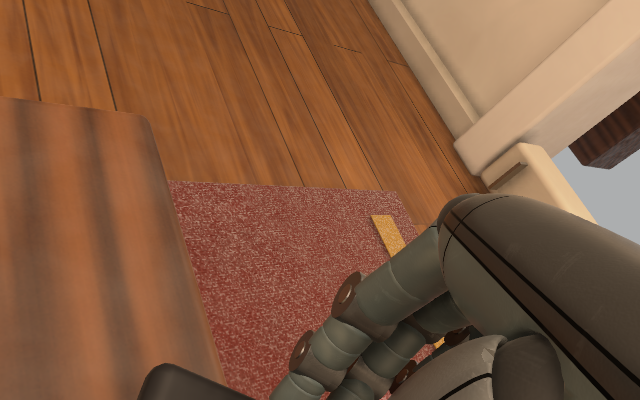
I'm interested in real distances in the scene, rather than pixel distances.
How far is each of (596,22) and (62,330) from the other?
1.527 m

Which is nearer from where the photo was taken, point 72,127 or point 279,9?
point 72,127

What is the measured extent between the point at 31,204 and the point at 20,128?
0.184 feet

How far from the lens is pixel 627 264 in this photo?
0.084 metres

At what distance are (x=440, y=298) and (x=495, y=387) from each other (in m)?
0.097

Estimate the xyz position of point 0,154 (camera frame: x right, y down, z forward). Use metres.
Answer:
(-0.183, -0.026, 0.297)

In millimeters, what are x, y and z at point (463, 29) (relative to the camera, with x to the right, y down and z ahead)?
(509, -605, 1846)

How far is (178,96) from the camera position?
43.84 inches

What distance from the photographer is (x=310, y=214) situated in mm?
1102

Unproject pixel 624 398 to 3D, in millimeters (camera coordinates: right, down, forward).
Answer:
(38, 25, 65)

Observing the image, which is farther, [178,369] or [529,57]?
[529,57]

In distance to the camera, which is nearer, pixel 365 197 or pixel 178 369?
pixel 178 369

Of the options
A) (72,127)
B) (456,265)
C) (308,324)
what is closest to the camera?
(456,265)

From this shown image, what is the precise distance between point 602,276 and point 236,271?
0.848 metres

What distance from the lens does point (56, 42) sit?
1.007m

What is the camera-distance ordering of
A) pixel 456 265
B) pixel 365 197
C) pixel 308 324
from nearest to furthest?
pixel 456 265
pixel 308 324
pixel 365 197

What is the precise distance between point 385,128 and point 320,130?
28.5cm

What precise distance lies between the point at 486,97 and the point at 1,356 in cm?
174.3

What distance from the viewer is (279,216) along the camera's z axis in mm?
1045

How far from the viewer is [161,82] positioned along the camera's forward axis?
1.110 meters

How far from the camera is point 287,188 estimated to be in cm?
111.0

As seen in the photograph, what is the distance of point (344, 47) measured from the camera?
172.7 centimetres

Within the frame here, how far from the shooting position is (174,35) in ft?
4.053
